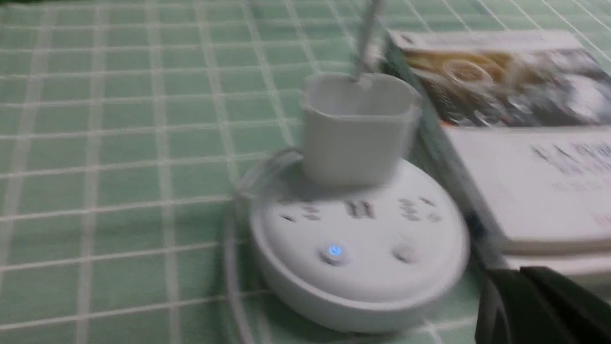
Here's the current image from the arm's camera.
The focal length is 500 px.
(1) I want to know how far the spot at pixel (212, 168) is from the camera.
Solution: ~0.378 m.
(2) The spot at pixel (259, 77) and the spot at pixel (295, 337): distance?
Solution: ~0.259 m.
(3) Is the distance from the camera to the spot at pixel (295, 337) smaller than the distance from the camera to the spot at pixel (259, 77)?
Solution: Yes.
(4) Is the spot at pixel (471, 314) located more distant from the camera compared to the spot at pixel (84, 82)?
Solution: No.
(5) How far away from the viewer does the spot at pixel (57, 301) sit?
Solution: ~0.293 m.
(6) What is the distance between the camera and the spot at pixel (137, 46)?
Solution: ~0.488 m.
